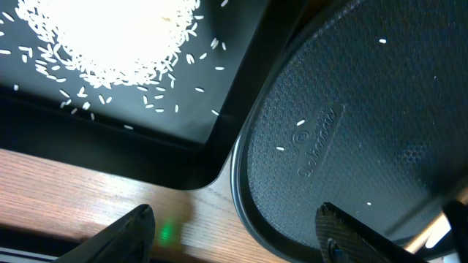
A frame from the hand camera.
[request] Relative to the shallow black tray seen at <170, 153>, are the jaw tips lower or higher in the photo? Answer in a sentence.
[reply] In the photo, the jaw tips appear lower than the shallow black tray seen at <170, 153>.
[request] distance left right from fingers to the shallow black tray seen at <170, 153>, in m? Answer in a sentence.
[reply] Measured left/right from the fingertips, the shallow black tray seen at <170, 153> sits 0.055 m to the left.
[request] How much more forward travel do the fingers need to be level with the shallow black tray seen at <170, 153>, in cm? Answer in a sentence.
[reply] Looking down the gripper's axis, the fingertips are behind the shallow black tray seen at <170, 153> by 10.2 cm.
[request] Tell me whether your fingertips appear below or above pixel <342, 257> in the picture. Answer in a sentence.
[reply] In the picture, the fingertips are above pixel <342, 257>.
